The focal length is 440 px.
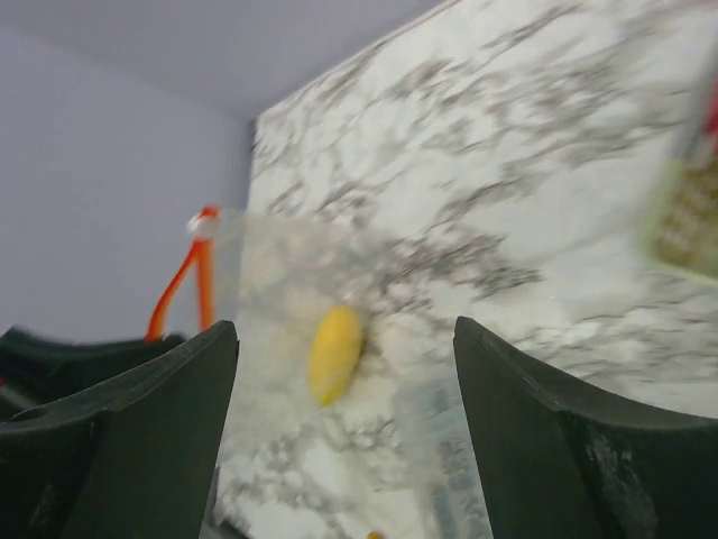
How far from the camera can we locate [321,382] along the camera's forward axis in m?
0.509

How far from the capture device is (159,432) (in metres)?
0.092

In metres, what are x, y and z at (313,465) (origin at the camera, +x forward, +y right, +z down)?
(0.572, -0.063, 0.252)

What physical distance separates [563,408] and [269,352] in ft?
2.108

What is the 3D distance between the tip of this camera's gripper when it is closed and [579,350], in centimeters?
28.0

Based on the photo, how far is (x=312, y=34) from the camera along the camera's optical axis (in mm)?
614

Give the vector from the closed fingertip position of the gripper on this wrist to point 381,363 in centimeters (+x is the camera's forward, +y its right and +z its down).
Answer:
(36.2, 2.9, 8.6)

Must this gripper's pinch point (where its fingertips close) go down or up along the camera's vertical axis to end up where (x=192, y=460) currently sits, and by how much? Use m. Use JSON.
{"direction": "down", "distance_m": 0.027}

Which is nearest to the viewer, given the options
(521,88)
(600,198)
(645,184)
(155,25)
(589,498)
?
(589,498)

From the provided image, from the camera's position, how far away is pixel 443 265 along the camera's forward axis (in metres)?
0.467

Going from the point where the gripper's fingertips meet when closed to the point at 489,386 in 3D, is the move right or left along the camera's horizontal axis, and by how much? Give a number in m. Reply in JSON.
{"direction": "right", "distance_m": 0.037}

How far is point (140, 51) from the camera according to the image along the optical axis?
676mm

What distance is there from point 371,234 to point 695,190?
345 millimetres

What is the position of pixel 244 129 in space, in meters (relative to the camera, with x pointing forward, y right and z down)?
(0.871, -0.234, -0.282)

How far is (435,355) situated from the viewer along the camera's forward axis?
18.03 inches

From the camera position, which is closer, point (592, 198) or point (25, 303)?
point (592, 198)

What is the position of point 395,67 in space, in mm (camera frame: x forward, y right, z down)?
(569, 43, -264)

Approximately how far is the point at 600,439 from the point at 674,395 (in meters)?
0.319

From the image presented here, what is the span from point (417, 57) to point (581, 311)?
36.6 cm

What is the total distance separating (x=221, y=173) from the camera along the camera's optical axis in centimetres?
83.3

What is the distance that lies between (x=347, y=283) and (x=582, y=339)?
299 millimetres

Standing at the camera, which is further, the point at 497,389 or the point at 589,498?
the point at 497,389

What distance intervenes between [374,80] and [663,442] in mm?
616

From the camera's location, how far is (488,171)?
44.4 cm

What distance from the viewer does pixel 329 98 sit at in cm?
66.8

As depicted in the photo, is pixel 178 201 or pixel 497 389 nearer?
pixel 497 389

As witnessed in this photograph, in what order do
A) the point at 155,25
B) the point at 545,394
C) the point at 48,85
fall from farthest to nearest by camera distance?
the point at 48,85
the point at 155,25
the point at 545,394
